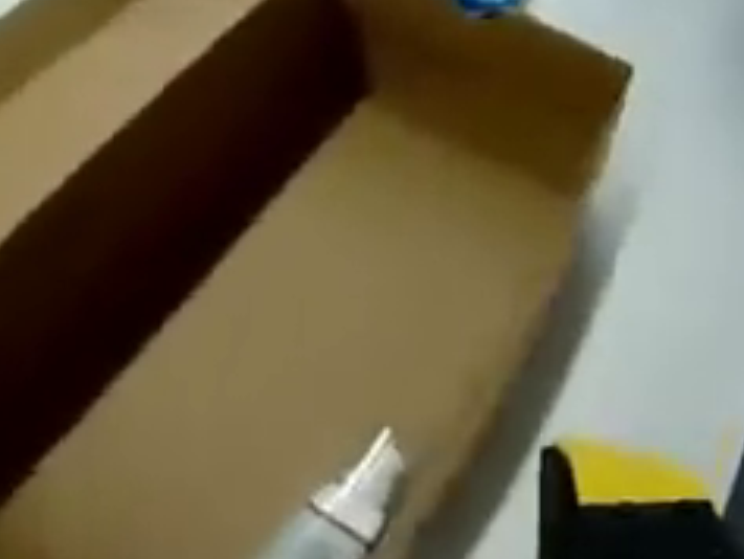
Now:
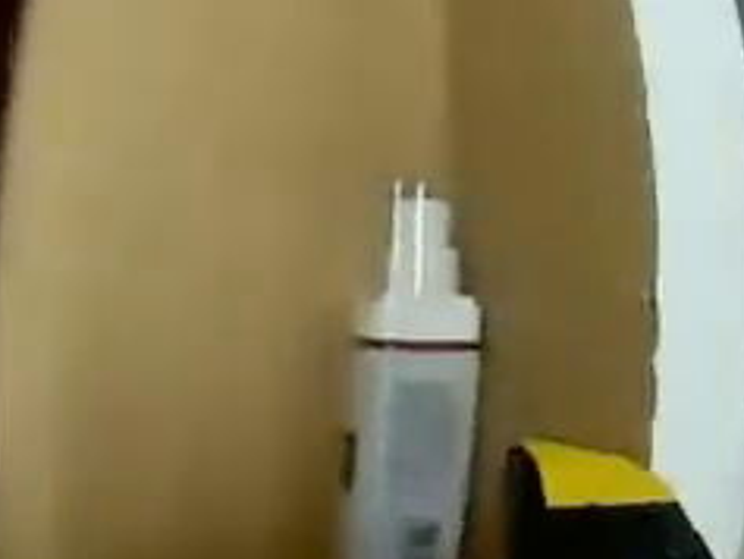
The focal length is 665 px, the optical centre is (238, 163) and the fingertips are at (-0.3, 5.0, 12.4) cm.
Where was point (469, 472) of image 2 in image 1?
out of view
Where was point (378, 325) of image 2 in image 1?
[324, 500]
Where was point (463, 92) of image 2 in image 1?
[460, 403]
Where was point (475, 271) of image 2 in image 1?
[395, 503]
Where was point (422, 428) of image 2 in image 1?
out of view
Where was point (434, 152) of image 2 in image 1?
[423, 430]
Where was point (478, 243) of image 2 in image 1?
[408, 490]
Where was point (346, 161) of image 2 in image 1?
[365, 414]
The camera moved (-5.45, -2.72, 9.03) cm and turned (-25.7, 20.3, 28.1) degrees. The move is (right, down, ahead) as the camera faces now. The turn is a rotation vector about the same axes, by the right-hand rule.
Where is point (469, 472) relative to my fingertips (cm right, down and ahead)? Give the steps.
Match in image 1: out of view, so can't triangulate
Depth by eye ≈ 13.7 cm
Right of the camera ≈ 5.4 cm
Down from the camera ≈ 7.2 cm
Offset = (right, down, depth) - fingertips = (5.4, 7.2, 13.7) - (-0.3, 5.0, 12.4) = (5.7, 2.2, 1.3) cm
Between the fingers? no
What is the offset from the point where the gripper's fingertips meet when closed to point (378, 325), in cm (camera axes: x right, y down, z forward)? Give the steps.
Match in image 1: (324, 500)
Lens distortion: too large to triangulate
Depth by eye ≈ 14.5 cm
Right of the camera ≈ 3.2 cm
Down from the camera ≈ 3.6 cm
Offset = (right, down, depth) - fingertips = (3.2, 3.6, 14.5) - (-0.3, 5.0, 12.4) = (3.5, -1.4, 2.1) cm
Between the fingers? no
